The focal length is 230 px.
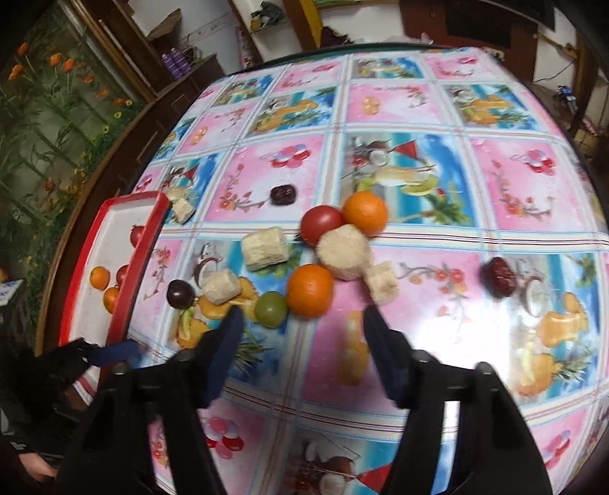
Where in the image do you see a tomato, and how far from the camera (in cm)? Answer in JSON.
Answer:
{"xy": [321, 224], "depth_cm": 16.5}

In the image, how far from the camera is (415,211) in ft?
0.573

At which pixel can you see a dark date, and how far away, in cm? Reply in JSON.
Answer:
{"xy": [499, 276], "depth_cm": 11.6}

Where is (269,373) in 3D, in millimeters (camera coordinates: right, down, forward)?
(-24, 90, 154)

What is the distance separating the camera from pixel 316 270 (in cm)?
14.8

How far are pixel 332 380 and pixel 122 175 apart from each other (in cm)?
121.7

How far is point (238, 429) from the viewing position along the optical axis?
13.8 centimetres

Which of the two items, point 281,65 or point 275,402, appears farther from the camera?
point 281,65

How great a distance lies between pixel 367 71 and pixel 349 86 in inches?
2.80

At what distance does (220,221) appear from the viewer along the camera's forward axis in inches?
9.31

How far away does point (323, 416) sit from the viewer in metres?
0.129

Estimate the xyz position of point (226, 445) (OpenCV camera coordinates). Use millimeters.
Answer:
(-61, 157, 133)

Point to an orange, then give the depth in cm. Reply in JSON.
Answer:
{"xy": [310, 290], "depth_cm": 14.1}

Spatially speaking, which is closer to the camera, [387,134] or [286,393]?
[286,393]

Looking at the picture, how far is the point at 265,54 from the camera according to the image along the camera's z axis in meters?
1.024

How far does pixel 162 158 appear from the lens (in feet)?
1.175

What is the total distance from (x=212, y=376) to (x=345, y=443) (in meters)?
0.112

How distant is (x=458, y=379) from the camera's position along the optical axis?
0.061 metres

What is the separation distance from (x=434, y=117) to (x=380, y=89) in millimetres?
103

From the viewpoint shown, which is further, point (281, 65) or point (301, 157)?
point (281, 65)
